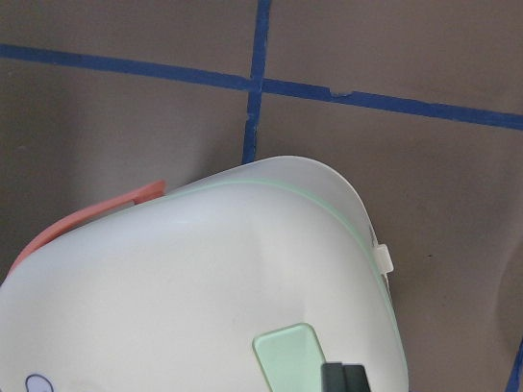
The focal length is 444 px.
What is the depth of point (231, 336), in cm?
17.6
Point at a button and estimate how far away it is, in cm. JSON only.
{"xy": [288, 360], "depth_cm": 17.6}
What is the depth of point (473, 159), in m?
0.325
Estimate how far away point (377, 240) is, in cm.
34.8
